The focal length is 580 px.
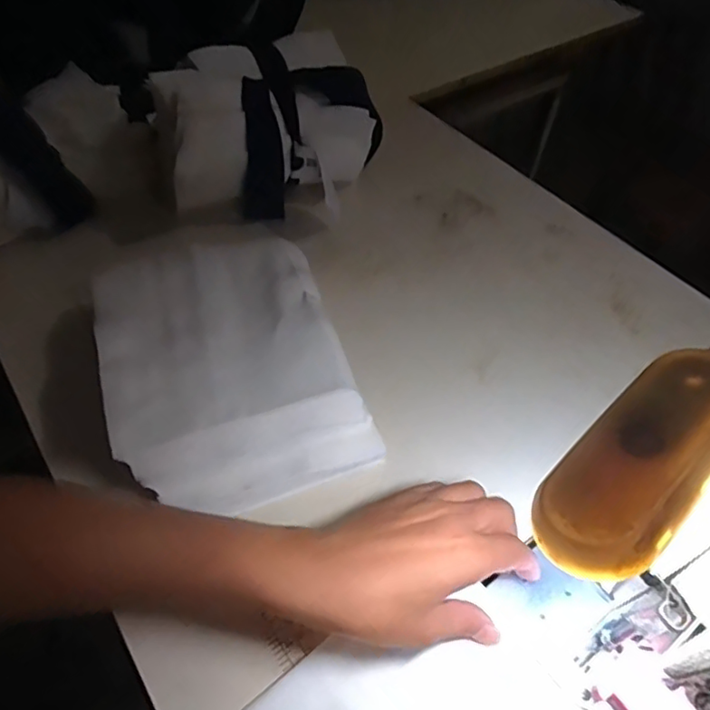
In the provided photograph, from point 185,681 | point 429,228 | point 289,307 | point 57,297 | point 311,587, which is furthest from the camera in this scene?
point 429,228

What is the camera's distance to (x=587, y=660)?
32.9 centimetres

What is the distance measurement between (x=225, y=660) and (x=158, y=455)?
121 millimetres

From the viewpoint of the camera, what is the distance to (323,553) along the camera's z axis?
0.287 meters

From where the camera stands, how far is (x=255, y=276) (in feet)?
1.431

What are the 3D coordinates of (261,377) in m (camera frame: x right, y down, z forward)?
(-0.061, 0.015, 0.378)

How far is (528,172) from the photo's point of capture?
1146 mm

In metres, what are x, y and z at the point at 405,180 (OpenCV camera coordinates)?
(0.054, -0.187, 0.619)

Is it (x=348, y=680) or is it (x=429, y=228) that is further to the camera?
(x=429, y=228)

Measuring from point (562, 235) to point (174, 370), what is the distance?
0.395m

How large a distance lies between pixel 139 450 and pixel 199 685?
0.133m

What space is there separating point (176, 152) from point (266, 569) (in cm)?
37.9

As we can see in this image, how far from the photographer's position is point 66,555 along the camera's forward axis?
0.968 ft

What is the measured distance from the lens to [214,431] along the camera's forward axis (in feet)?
1.155

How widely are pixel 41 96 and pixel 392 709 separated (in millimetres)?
568

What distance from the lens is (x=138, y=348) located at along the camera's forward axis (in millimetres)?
396

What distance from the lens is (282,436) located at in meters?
0.369

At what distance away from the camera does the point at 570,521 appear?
14.9 cm

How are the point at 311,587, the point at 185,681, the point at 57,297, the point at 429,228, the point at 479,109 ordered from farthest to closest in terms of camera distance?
the point at 479,109
the point at 429,228
the point at 57,297
the point at 185,681
the point at 311,587

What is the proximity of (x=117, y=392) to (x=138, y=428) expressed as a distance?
1.32 inches

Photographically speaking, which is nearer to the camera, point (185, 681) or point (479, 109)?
point (185, 681)

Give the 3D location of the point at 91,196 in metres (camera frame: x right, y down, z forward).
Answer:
(-0.245, -0.148, 0.537)
